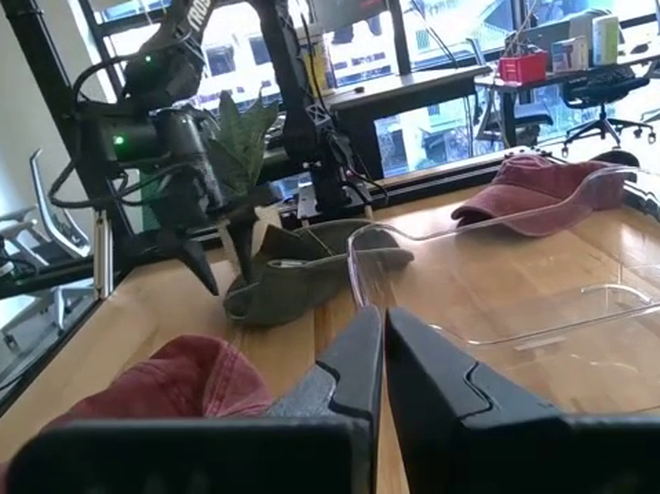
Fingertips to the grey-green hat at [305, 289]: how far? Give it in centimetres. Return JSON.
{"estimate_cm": 40.1}
